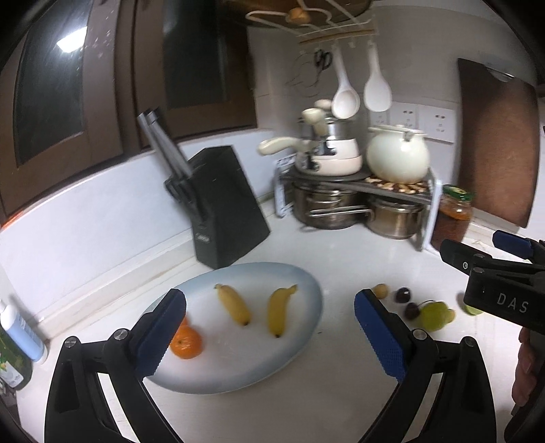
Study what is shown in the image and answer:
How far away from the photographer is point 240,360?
0.765 feet

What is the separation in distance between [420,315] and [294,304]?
208 millimetres

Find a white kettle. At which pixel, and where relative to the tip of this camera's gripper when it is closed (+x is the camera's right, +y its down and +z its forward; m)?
(396, 158), offset (0.268, -0.189, 0.233)

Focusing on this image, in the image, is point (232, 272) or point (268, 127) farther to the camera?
point (268, 127)

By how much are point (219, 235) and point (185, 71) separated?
1.389 feet

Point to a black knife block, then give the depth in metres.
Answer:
[226,218], 0.383 metres

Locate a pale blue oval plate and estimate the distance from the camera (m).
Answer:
(300, 340), 0.242 m

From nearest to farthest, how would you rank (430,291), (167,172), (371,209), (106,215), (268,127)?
1. (430,291)
2. (106,215)
3. (167,172)
4. (371,209)
5. (268,127)

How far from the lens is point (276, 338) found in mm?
258

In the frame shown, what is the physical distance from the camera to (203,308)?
0.320m

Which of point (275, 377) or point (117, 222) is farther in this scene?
point (117, 222)

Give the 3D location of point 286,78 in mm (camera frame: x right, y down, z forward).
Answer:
(50, -457, 503)

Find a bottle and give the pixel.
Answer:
(20, 335)

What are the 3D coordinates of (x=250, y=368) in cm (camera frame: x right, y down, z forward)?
(-2.4, 17.0, 22.0)

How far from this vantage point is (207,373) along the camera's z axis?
21.4 cm

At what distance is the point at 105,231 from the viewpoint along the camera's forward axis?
31.3 centimetres

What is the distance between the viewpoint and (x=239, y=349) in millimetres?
249

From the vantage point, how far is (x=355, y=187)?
424 millimetres

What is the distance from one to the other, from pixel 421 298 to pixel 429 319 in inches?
3.25

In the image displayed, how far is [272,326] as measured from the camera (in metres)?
0.260

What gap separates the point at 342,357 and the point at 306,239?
0.300 meters
